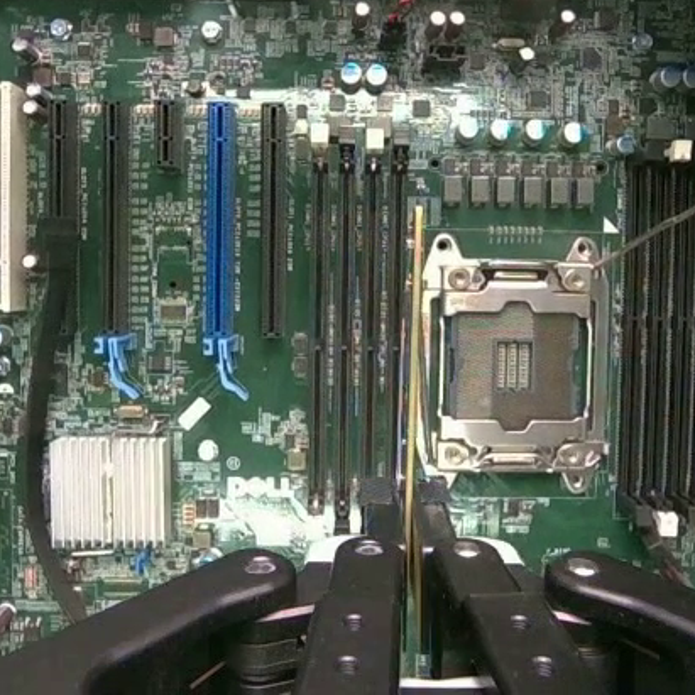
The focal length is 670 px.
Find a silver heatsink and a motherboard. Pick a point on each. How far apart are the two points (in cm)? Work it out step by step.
Silver heatsink: pixel (109, 482), depth ≈ 25.9 cm
Motherboard: pixel (244, 158), depth ≈ 26.2 cm
Difference across the image ≈ 13.8 cm
Depth difference = 26.2 - 25.9 = 0.3 cm
Straight-line distance = √(difference across the image² + depth difference²) = √(13.8² + 0.3²) = 13.8 cm
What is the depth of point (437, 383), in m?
0.264
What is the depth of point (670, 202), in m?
0.265
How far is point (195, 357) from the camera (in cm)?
26.4
